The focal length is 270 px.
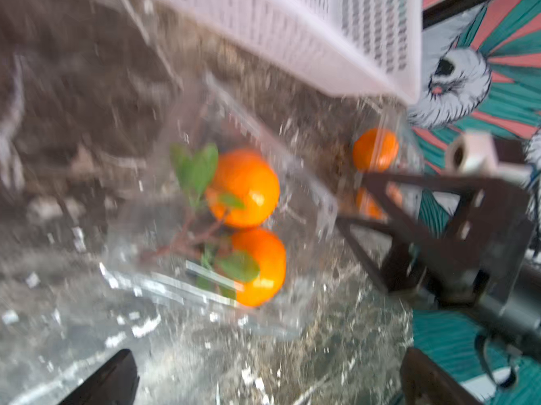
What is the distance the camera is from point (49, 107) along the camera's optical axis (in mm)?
162

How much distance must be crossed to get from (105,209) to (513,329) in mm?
272

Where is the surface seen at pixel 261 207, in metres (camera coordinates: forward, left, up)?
(0.216, 0.008, -0.004)

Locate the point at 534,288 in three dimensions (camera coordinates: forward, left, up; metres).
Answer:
(0.164, -0.157, -0.048)

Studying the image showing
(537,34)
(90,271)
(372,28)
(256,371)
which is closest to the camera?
(90,271)

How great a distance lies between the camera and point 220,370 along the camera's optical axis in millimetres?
239

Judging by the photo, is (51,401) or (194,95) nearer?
(51,401)

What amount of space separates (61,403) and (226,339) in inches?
7.53

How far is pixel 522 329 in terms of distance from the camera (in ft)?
0.549

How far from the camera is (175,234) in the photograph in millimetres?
214

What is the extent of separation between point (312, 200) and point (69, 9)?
0.896 feet

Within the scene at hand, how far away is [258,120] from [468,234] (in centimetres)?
20.5

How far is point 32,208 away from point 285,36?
0.742ft

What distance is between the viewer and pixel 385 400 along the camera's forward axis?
47.4 cm

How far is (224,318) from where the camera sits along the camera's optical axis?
0.245 meters

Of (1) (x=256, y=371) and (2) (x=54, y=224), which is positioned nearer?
(2) (x=54, y=224)

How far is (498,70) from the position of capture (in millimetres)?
546

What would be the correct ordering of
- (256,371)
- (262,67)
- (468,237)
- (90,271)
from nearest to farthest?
(468,237) < (90,271) < (256,371) < (262,67)

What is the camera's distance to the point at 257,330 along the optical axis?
27.2 cm

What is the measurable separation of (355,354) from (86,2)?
475 millimetres

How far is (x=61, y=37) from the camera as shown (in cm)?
16.7

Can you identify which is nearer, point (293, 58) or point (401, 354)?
point (293, 58)

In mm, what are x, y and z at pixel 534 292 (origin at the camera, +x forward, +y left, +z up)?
(163, -157, -50)
